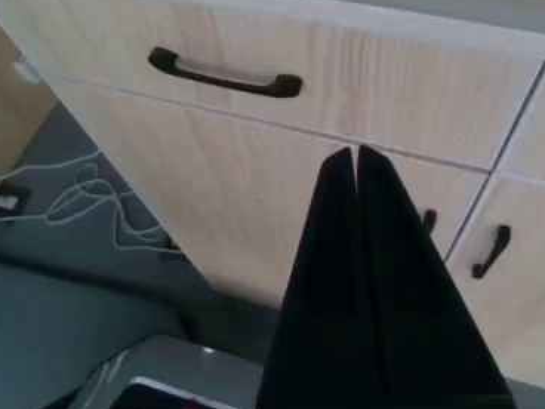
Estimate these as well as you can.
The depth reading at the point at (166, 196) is 70 cm.
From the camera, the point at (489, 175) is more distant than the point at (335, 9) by 9 cm.
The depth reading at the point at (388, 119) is 36 cm.
